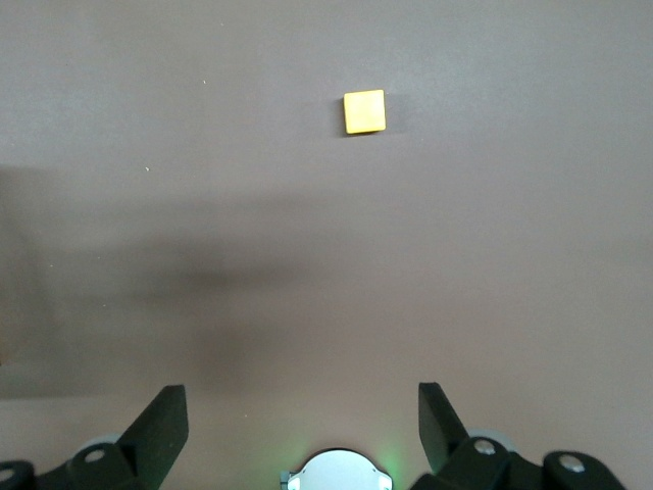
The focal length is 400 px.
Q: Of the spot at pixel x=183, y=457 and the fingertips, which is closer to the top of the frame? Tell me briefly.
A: The fingertips are nearer the top of the frame than the spot at pixel x=183, y=457.
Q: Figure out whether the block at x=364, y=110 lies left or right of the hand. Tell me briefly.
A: The block at x=364, y=110 lies to the gripper's right.
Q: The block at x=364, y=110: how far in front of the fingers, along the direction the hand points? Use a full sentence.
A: Only counting the approach direction, the block at x=364, y=110 is forward of the fingertip plane by 14.7 in.
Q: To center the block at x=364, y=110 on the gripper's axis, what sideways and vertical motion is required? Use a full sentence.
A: The gripper should go 2.4 in to the right and 7.6 in up.
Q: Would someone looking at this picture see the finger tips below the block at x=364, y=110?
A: Yes.
